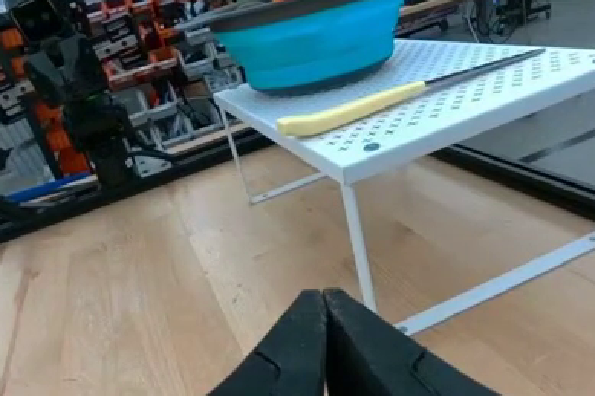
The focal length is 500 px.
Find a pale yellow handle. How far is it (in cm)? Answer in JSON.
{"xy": [302, 124], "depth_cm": 32.8}
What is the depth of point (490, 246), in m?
0.407
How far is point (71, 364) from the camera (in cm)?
41.0
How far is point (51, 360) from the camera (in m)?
0.421
